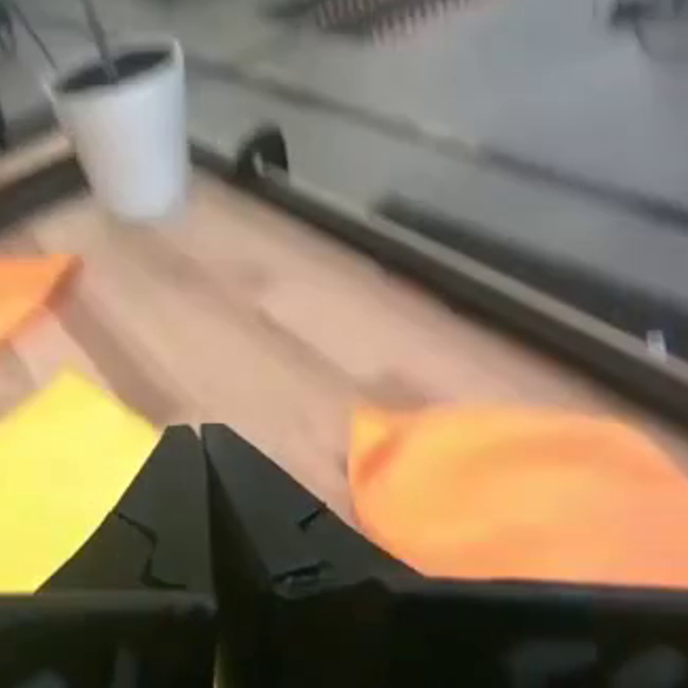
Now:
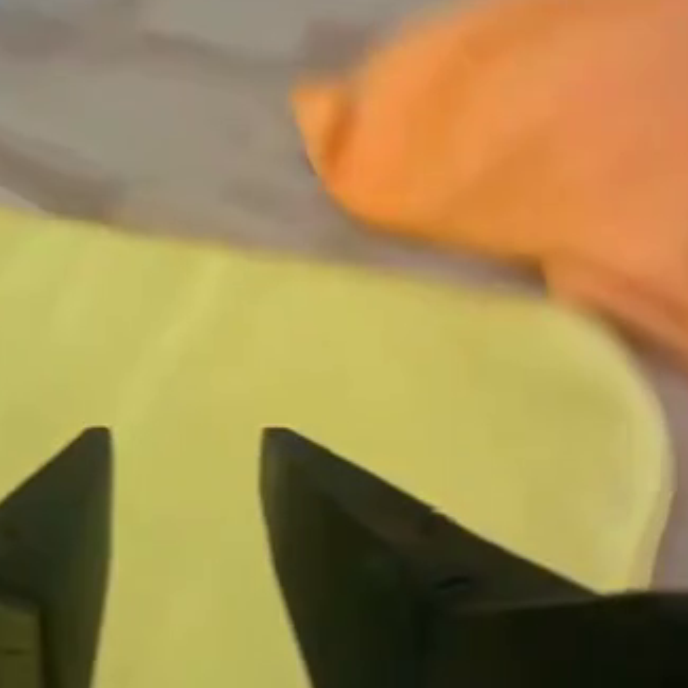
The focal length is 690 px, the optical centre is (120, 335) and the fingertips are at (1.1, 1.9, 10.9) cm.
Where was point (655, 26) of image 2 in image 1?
[643, 504]
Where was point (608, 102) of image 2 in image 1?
[591, 539]
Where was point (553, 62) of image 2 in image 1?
[559, 489]
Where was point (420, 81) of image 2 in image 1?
[455, 451]
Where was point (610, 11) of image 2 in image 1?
[613, 476]
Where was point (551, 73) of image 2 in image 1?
[555, 496]
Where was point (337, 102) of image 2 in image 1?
[387, 435]
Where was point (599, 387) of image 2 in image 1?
out of view
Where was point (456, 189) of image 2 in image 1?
[458, 543]
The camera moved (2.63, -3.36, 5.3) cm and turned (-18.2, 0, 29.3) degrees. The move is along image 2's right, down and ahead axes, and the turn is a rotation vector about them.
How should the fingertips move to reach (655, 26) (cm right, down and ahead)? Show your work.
Match in image 1: (643, 504)
Lens distortion: small, but the parallax is too slight for a reliable depth
Depth ≈ 24.4 cm
Right of the camera ≈ 19.2 cm
Down from the camera ≈ -11.1 cm
From the fingertips = (right, down, depth) - fingertips = (19.2, -11.1, 24.4) - (1.1, 1.9, 10.9) = (18.1, -13.0, 13.5) cm
Is that point where the fingertips would close? no
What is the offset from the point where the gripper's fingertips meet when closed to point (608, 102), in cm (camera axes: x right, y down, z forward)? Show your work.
Match in image 1: (591, 539)
Lens distortion: small
With the camera's turn undone = (591, 539) rotated by (18.2, 0, -29.3) degrees = (582, 67)
Disparity in y = 67 - 102 = -35 px
Pixels from centre = 67 - 335 = -268 px
Depth = (focal length * move down - pixels from centre * move ahead) / disparity = (690 * (-3.36) - (-268) * 5.3) / (-35) = (-2318.4 - (-1420.4)) / (-35) = -898 / (-35) = 25.7 cm
Right of the camera ≈ 18.4 cm
Down from the camera ≈ -8.8 cm
From the fingertips = (right, down, depth) - fingertips = (18.4, -8.8, 25.7) - (1.1, 1.9, 10.9) = (17.3, -10.7, 14.8) cm
Is that point where the fingertips would close? no
